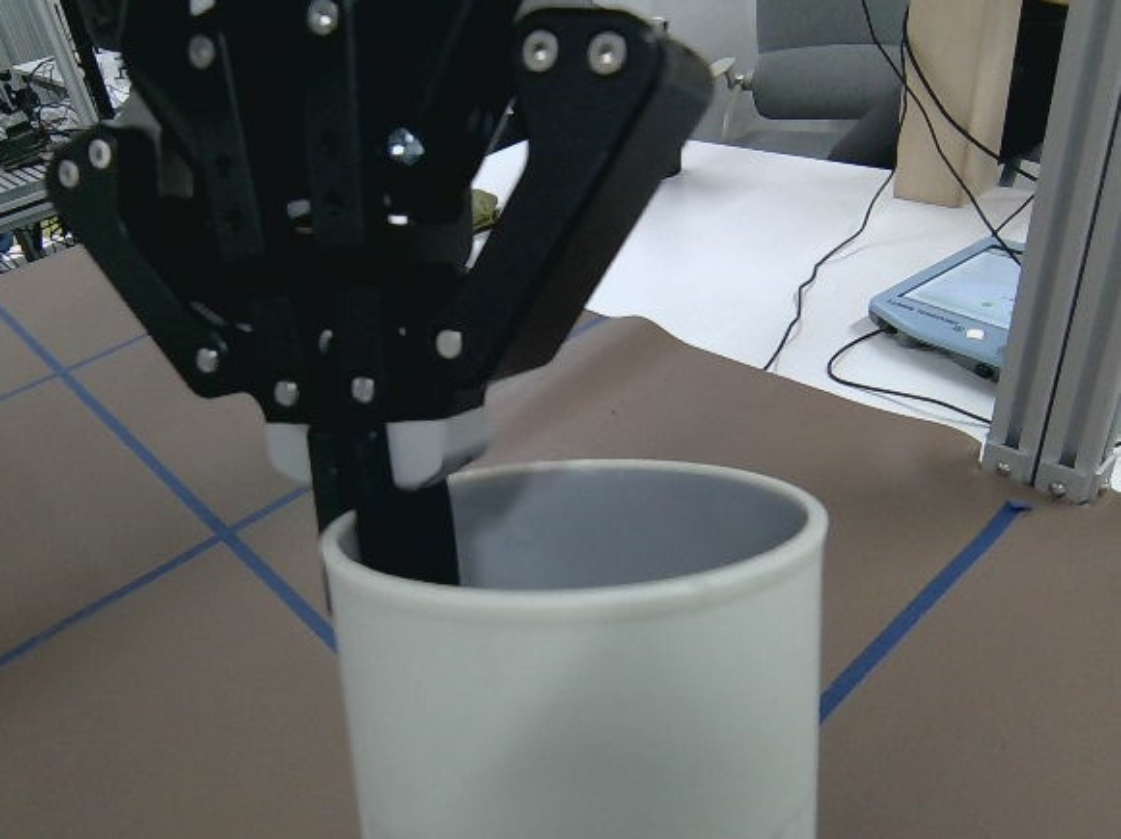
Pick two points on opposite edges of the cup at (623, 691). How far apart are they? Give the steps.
True span ≈ 8.3 cm
Opposite edges: (344, 691), (817, 691)
Apparent span = 817 - 344 = 473 px
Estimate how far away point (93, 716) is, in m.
0.53
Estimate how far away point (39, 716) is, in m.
0.54
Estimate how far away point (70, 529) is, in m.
0.69
